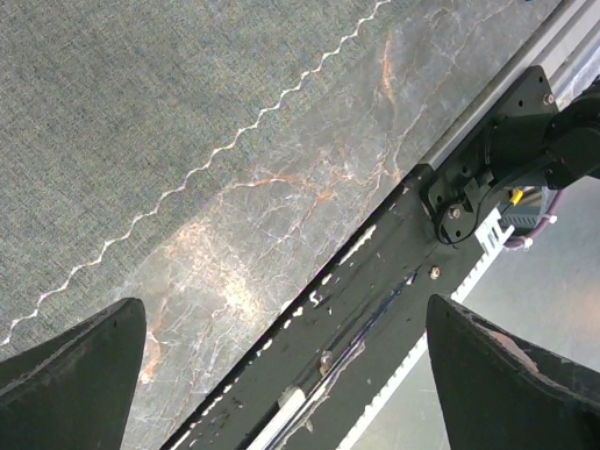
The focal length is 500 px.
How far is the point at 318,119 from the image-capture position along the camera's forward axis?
1.206ft

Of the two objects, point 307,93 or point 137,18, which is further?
point 307,93

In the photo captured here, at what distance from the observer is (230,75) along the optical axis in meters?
0.328

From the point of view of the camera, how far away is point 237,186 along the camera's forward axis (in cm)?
33.6

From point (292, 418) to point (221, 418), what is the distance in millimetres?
59

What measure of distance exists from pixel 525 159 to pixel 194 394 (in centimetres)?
32.0

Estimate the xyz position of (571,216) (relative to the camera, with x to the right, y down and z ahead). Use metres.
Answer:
(0.300, -0.009, 0.561)

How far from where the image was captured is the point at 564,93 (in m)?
0.533

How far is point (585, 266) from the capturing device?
585mm

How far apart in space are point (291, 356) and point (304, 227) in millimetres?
96

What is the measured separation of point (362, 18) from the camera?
38.4 cm

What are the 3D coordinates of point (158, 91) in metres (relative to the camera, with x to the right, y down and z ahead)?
(-0.085, -0.080, 0.303)

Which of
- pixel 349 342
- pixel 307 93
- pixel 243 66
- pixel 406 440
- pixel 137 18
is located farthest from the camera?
pixel 406 440

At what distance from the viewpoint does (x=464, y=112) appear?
456mm

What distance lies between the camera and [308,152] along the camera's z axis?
14.38 inches

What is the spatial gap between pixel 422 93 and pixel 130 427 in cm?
33.6

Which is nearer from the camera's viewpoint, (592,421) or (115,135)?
(592,421)

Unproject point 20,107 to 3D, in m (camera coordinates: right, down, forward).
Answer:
(-0.148, -0.062, 0.263)

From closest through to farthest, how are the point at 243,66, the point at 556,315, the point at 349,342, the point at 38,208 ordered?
1. the point at 38,208
2. the point at 243,66
3. the point at 349,342
4. the point at 556,315

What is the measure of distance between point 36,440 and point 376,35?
1.228ft

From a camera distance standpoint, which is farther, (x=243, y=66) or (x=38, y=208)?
(x=243, y=66)

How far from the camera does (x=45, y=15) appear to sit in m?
0.267

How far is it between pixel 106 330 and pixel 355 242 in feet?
0.979
